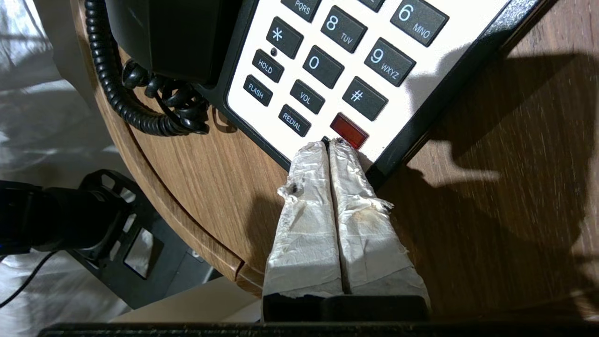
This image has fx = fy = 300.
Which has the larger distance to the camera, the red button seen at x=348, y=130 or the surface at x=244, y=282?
The surface at x=244, y=282.
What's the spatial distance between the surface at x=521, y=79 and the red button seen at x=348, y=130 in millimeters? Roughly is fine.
69 millimetres.
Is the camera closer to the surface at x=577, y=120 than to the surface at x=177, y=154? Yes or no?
Yes.
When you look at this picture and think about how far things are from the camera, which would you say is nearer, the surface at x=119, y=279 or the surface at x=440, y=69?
The surface at x=440, y=69.
